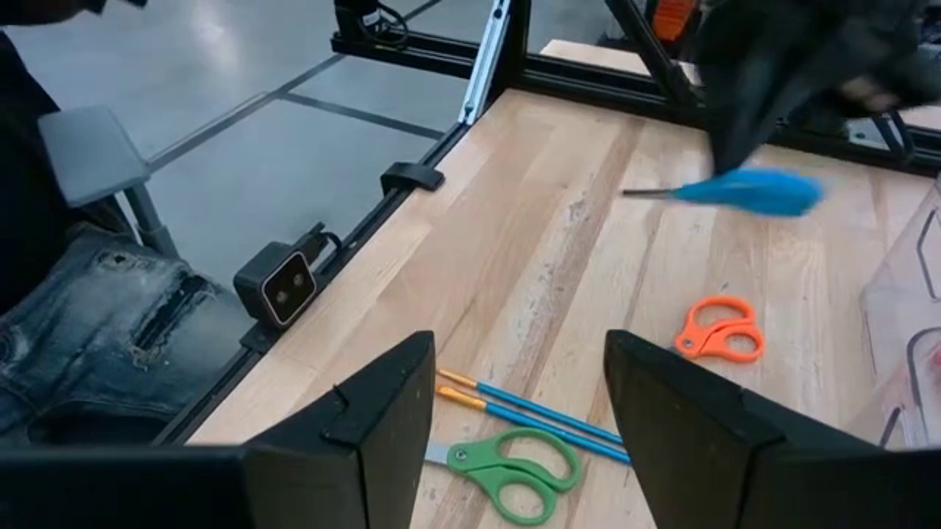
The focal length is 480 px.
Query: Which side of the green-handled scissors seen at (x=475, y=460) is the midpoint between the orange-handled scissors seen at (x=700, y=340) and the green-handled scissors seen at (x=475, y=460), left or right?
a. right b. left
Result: a
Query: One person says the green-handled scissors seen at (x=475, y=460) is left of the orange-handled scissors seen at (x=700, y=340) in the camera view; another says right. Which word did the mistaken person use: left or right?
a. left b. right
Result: b
